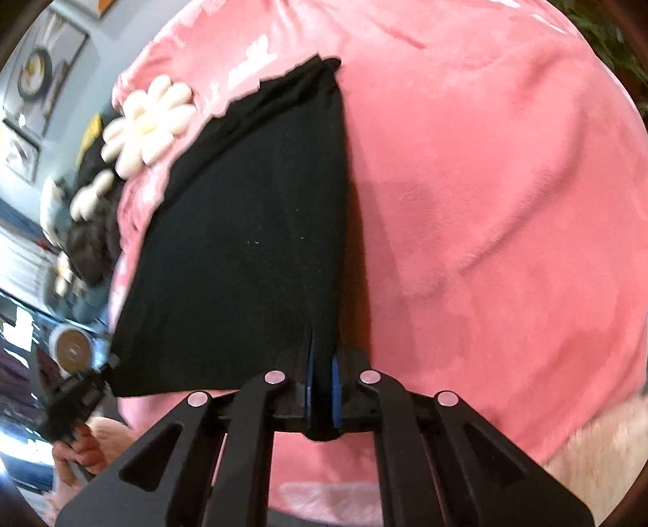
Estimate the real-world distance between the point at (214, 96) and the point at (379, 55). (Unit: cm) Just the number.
77.7
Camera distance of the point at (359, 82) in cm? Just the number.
28.8
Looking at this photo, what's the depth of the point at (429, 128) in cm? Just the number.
20.2
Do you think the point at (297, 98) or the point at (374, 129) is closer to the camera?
point at (374, 129)
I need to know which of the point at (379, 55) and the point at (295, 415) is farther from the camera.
point at (379, 55)
